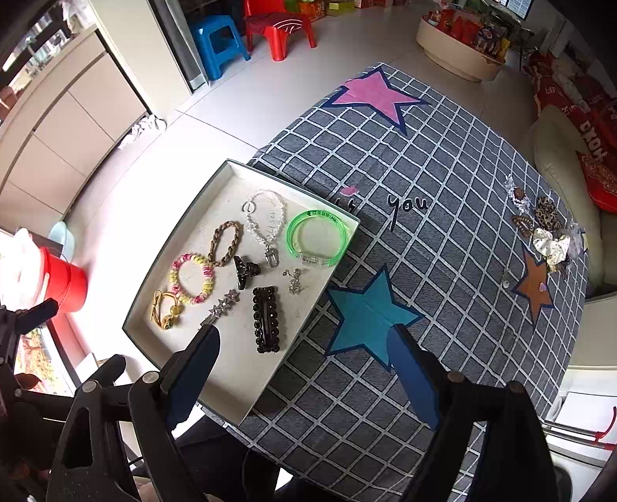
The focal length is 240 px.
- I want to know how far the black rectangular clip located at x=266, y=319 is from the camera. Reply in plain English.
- The black rectangular clip located at x=266, y=319 sits 27.3 centimetres from the camera.
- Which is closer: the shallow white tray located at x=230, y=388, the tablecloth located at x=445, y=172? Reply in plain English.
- The nearer to the camera, of the shallow white tray located at x=230, y=388 and the tablecloth located at x=445, y=172, is the shallow white tray.
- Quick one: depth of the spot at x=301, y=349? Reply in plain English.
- The camera is separated from the spot at x=301, y=349 by 27.4 centimetres.
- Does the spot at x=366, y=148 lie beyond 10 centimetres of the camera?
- yes
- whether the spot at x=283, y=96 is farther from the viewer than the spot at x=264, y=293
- yes
